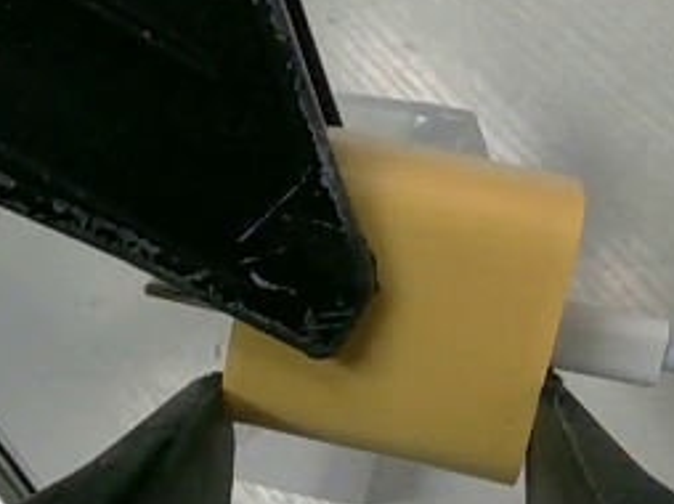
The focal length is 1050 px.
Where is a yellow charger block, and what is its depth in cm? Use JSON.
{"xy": [436, 375], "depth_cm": 13.2}
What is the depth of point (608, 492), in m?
0.10
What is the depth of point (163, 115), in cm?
11.0
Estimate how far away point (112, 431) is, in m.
0.35
